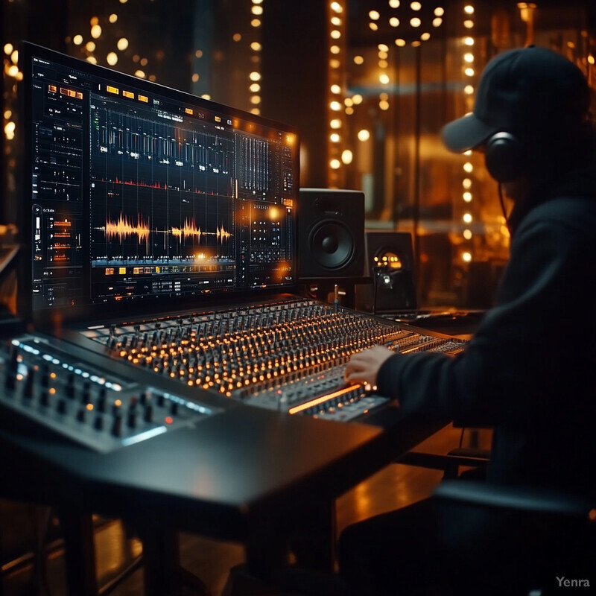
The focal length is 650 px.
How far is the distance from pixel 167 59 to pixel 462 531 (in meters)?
3.43

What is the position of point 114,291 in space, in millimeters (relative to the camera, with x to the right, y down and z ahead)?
(-366, -13, 1297)

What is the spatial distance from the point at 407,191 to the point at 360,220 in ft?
12.0

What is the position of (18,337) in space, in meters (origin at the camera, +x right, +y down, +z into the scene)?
(-0.42, 0.06, 0.98)

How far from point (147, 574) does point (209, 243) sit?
75cm

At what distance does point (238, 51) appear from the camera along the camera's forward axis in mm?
3465

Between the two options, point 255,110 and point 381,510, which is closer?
point 381,510

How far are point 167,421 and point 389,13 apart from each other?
16.8 ft

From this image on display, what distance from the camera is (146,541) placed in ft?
4.59

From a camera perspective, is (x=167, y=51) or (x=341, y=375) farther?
(x=167, y=51)

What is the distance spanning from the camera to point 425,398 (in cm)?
93

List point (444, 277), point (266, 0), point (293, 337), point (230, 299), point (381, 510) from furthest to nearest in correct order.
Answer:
point (444, 277) > point (266, 0) > point (381, 510) > point (230, 299) > point (293, 337)

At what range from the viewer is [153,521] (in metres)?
0.62

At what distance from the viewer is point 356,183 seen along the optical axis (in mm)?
5910

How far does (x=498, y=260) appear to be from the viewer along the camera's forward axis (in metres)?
5.56

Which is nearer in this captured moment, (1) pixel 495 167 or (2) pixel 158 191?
(1) pixel 495 167

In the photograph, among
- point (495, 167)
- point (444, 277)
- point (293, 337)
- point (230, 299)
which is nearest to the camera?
point (495, 167)

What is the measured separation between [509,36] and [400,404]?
17.0 ft

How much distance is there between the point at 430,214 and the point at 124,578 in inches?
180

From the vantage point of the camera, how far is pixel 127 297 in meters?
1.33

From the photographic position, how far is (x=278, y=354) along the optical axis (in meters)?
1.13

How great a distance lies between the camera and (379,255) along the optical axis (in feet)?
8.13

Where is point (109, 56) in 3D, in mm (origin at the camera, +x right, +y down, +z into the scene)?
(-1027, -1314, 3537)
